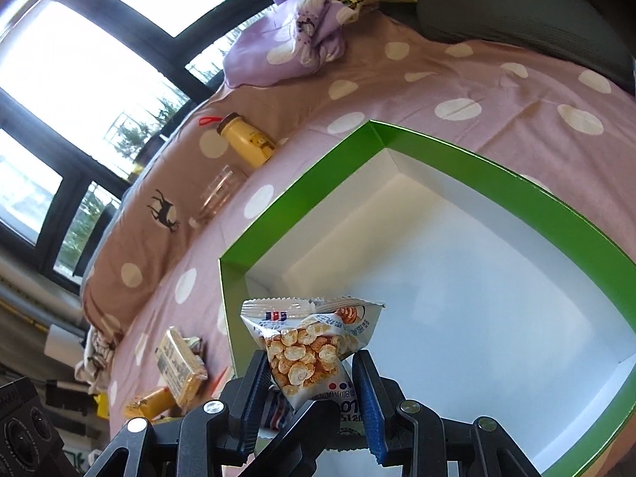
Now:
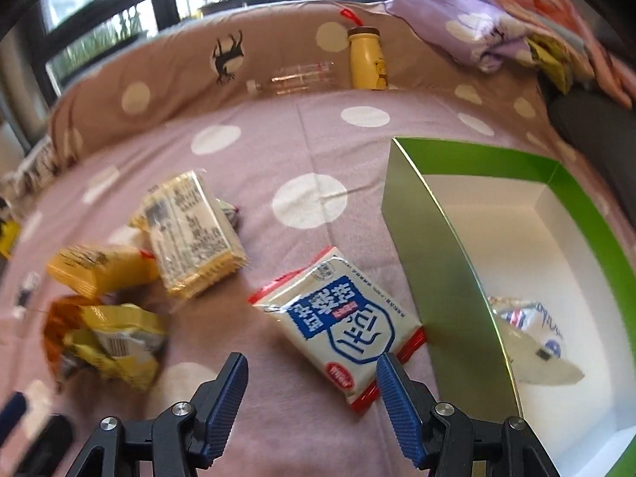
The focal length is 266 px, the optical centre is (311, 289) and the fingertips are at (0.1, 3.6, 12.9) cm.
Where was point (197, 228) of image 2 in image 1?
[177, 366]
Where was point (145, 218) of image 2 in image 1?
[159, 369]
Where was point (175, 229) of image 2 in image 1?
[170, 370]
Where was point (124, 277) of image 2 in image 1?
[158, 406]
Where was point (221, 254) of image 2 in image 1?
[188, 376]
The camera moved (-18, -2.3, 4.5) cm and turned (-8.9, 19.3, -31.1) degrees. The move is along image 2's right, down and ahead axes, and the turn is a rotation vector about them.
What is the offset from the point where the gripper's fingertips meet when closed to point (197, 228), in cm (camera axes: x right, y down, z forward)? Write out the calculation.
Same point in image 1: (177, 366)
Lens distortion: too large to triangulate
Depth ≈ 16.7 cm
Right of the camera ≈ -7.9 cm
Down from the camera ≈ -4.1 cm
From the fingertips = (right, down, depth) - fingertips = (-7.9, -4.1, 16.7) - (0.1, 3.6, 12.9) = (-8.0, -7.7, 3.8) cm
Between the fingers? no
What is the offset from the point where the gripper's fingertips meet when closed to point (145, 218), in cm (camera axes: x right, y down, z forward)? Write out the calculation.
Same point in image 1: (159, 369)
Lens distortion: too large to triangulate
Depth ≈ 17.5 cm
Right of the camera ≈ -13.2 cm
Down from the camera ≈ -5.6 cm
From the fingertips = (right, down, depth) - fingertips = (-13.2, -5.6, 17.5) - (0.1, 3.6, 12.9) = (-13.3, -9.2, 4.6) cm
Between the fingers? no
